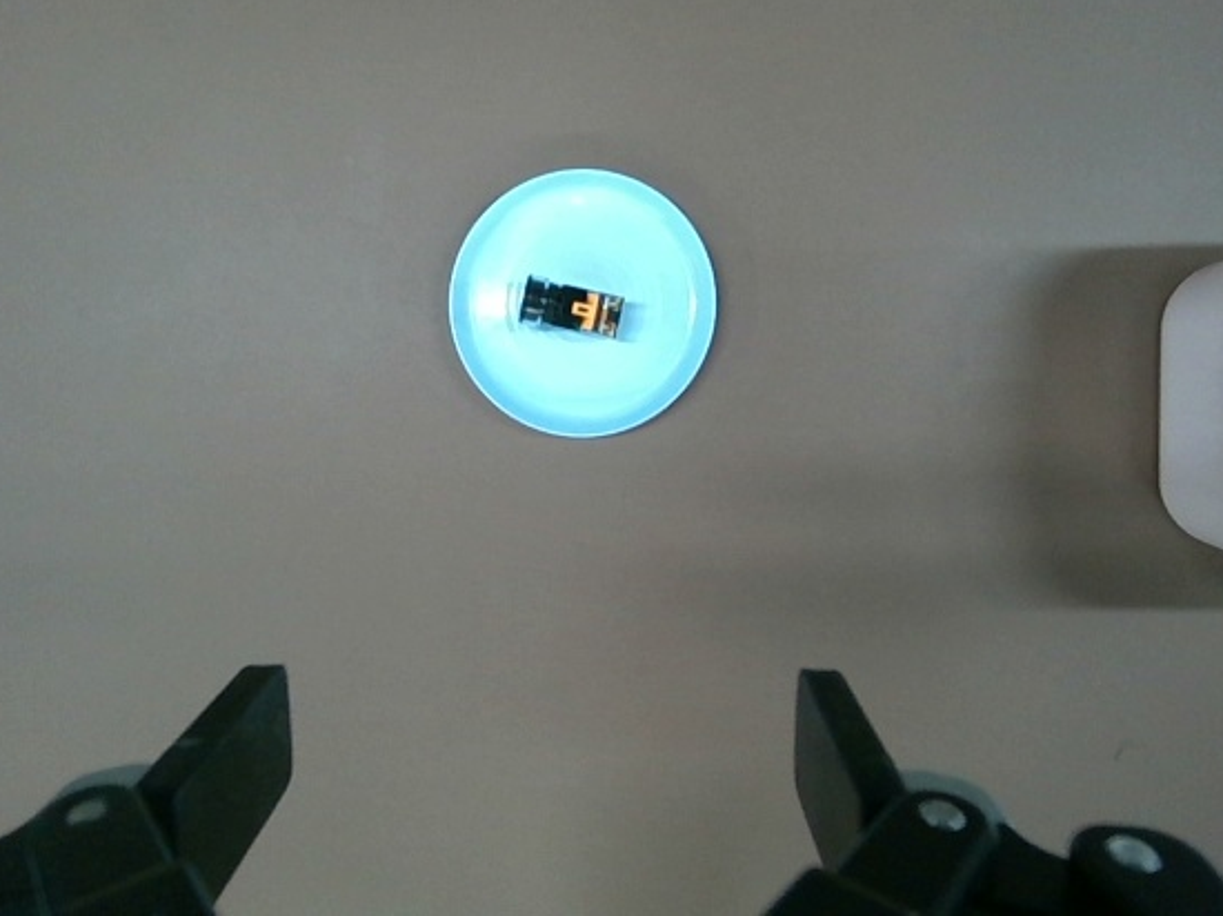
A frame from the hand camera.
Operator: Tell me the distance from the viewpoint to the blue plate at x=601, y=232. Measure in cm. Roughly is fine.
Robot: 61
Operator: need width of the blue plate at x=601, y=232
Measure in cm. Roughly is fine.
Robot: 19
